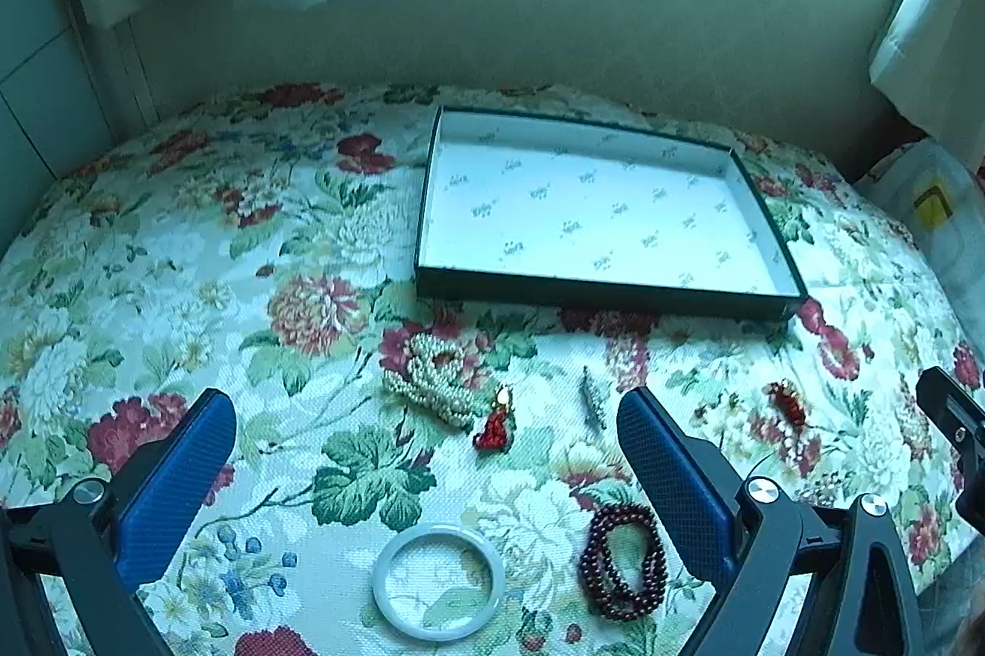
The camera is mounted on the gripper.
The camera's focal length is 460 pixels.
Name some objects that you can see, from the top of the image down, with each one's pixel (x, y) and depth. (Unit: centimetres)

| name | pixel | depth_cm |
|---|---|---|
| pearl bead necklace | [434, 366] | 29.3 |
| red pendant | [496, 435] | 25.7 |
| white jade bangle | [491, 556] | 21.1 |
| dark red bead bracelet | [605, 587] | 19.5 |

